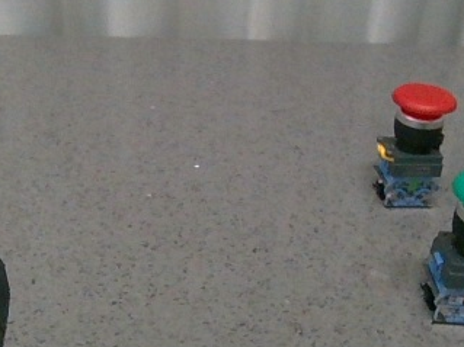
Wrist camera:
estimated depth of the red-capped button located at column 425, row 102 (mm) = 347
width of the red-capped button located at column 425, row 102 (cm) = 3.6
